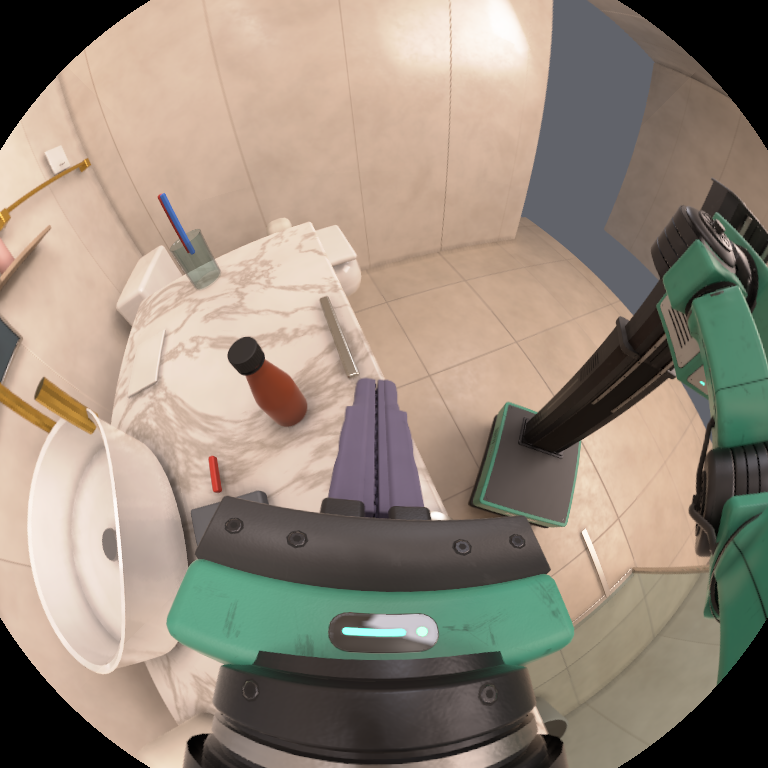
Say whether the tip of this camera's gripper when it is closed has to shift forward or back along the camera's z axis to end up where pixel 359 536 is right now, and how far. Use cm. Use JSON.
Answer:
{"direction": "back", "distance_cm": 11.5}

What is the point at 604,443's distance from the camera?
3.718ft

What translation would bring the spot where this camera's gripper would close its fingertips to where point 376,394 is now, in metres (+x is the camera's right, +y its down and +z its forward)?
(0.001, 0.001, -0.018)

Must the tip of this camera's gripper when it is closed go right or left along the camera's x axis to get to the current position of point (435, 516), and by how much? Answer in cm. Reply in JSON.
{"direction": "right", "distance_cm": 6.1}

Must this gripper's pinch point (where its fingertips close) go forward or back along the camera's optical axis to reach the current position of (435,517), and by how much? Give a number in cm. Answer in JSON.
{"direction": "forward", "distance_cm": 9.8}

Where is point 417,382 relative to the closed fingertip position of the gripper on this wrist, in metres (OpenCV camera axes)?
(0.178, -0.012, 1.223)

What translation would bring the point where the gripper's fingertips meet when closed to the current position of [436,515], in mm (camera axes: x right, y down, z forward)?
(63, 139, 100)

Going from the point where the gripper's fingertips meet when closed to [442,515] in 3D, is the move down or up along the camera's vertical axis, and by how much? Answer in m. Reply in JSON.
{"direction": "down", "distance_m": 0.140}

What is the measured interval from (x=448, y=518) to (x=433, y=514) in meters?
0.02

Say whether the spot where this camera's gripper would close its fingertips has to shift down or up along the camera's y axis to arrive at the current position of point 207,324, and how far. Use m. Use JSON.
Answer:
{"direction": "up", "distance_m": 0.126}

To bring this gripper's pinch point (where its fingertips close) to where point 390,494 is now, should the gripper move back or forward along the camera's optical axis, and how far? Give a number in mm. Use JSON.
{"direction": "back", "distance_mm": 89}

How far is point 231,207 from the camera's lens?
3.623ft

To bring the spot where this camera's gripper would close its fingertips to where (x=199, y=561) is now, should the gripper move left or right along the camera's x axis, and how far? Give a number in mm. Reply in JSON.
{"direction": "left", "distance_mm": 32}

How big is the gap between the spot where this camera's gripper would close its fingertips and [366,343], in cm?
25.1

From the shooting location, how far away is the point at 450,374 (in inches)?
55.24

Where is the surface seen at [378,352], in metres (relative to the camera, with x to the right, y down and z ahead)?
(-0.031, -0.175, 1.497)

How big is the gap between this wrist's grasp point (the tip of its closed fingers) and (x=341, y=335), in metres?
0.26

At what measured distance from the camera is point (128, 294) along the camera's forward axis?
2.309 feet
